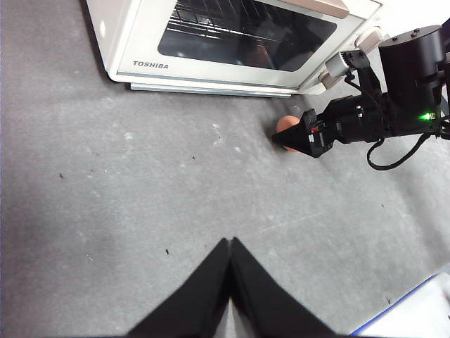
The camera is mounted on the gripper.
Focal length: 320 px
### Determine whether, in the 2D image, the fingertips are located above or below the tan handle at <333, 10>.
In the 2D image, the fingertips are below the tan handle at <333, 10>.

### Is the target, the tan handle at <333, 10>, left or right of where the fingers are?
Confirmed: right.

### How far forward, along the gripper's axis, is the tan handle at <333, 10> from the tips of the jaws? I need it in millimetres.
About 265 millimetres along the axis.

